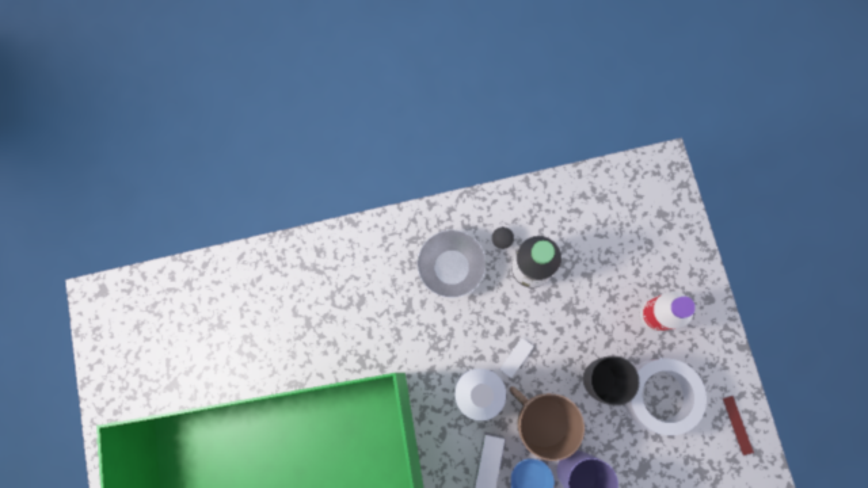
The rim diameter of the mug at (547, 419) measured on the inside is 87 millimetres.
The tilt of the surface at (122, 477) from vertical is 0 degrees.
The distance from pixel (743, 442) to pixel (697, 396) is 114 millimetres.
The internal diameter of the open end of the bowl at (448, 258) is 106 millimetres.
